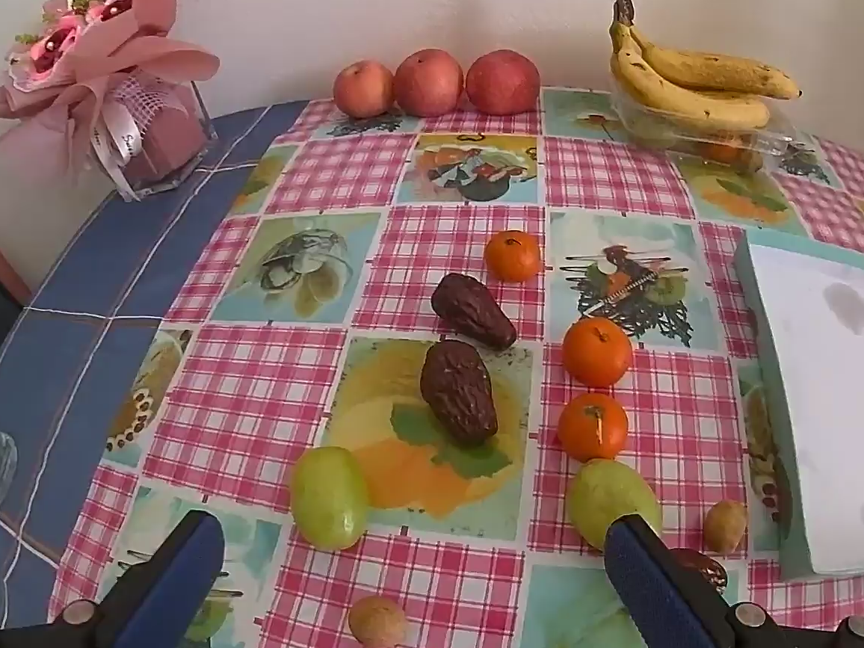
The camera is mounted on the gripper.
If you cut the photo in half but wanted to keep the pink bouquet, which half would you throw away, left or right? Right
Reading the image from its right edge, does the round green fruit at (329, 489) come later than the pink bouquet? No
